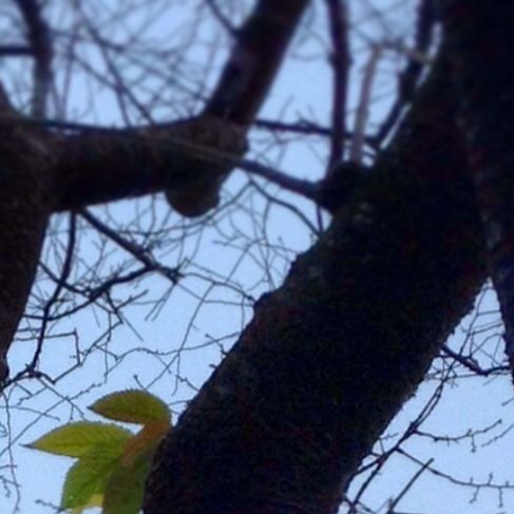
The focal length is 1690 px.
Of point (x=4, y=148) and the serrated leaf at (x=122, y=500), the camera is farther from point (x=4, y=148).
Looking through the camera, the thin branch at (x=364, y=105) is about 5 ft away.
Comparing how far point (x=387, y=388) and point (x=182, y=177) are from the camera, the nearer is point (x=387, y=388).
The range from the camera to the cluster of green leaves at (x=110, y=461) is 5 ft.
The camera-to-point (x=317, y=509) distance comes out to 4 ft.
